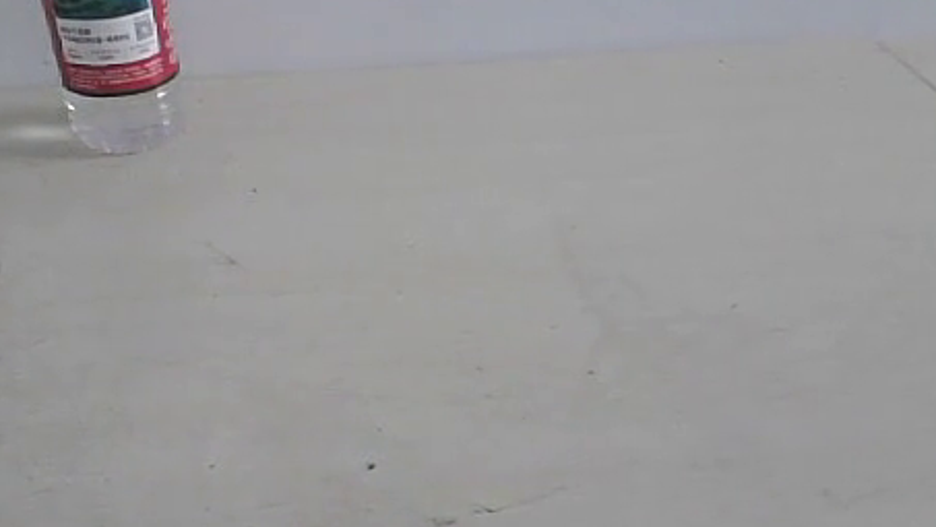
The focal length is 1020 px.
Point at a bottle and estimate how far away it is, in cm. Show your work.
Position in the image: (106, 5)
Endpoints: (51, 28), (165, 0)
Apparent span = √((165 - 51)² + (28 - 0)²) = 117 px
Actual span ≈ 6.2 cm
Depth = focal length · actual span / apparent span = 1020 · 6.2 / 117 = 54.1 cm
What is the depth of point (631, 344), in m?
0.429
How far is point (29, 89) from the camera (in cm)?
66.8
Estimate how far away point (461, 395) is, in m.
0.405
